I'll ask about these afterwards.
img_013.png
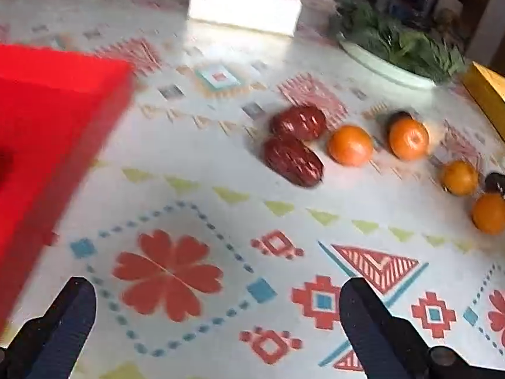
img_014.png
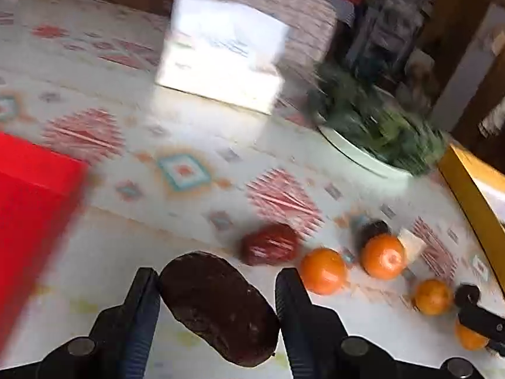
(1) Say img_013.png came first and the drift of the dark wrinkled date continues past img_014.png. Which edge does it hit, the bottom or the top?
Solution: the bottom
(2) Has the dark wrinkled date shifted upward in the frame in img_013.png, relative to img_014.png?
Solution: yes
